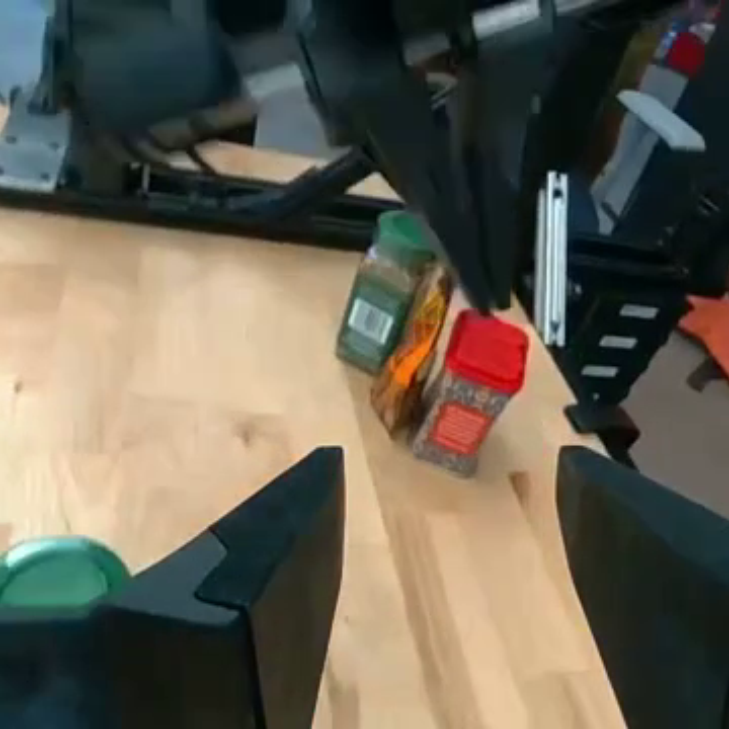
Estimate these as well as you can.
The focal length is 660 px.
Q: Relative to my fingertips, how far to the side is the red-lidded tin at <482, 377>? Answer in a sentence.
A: Taken left-right from the claw, the red-lidded tin is located 0.043m right.
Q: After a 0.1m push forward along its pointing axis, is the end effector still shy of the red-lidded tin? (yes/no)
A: yes
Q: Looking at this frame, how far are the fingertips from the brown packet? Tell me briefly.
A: Straight-line range from the fingertips to the brown packet: 0.301m.
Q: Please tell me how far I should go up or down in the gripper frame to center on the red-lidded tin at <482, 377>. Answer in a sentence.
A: The TCP, moving up or down in the gripper's own frame to center on the red-lidded tin at <482, 377>, needs to go 0.074m down.
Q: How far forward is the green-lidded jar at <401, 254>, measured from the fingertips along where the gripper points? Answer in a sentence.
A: The gripper's remaining advance to be level with the green-lidded jar at <401, 254> is 0.316m.
